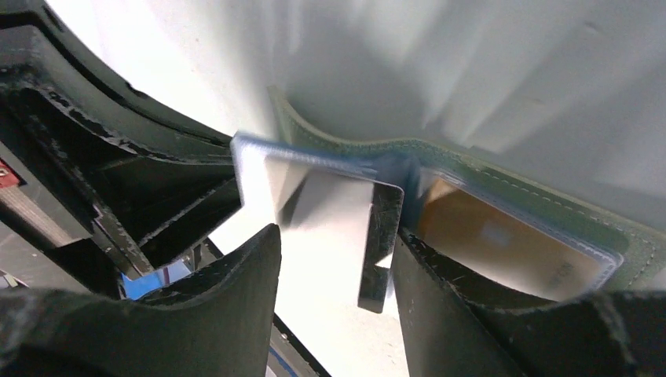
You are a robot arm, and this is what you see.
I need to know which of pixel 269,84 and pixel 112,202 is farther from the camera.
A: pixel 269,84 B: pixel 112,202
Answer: A: pixel 269,84
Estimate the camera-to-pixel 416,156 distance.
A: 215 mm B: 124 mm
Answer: B: 124 mm
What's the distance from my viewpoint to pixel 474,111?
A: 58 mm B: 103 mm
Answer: B: 103 mm
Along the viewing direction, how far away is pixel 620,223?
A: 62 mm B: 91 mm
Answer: B: 91 mm
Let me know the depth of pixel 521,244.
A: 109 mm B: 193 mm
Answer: A: 109 mm
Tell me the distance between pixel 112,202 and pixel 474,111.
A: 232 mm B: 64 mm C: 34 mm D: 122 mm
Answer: D: 122 mm
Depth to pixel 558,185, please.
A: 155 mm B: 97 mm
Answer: B: 97 mm
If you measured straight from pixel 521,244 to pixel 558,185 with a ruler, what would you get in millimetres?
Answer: 23 mm
